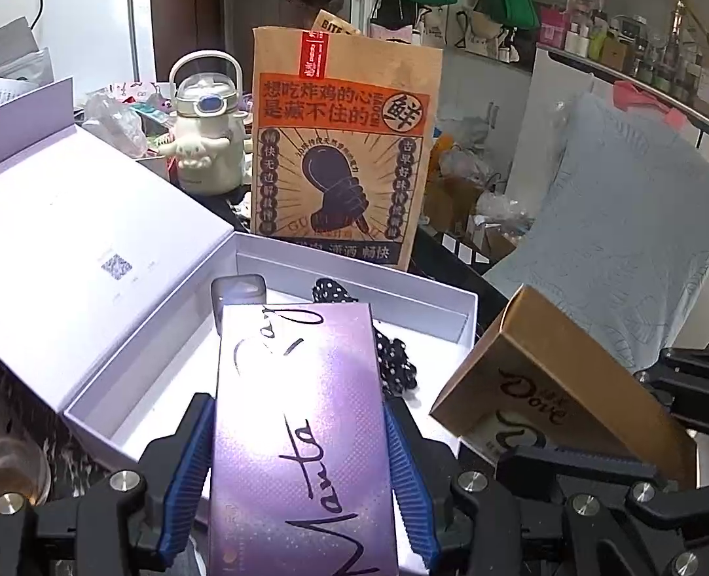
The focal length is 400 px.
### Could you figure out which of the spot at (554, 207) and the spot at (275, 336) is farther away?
The spot at (554, 207).

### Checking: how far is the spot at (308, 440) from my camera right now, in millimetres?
~104 millimeters.

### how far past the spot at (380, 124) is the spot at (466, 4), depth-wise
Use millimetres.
~1566 millimeters.

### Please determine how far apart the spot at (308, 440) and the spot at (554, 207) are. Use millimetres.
~851 millimeters.

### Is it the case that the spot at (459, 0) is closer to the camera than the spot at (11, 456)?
No.

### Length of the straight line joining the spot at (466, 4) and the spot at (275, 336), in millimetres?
~2527 millimeters.

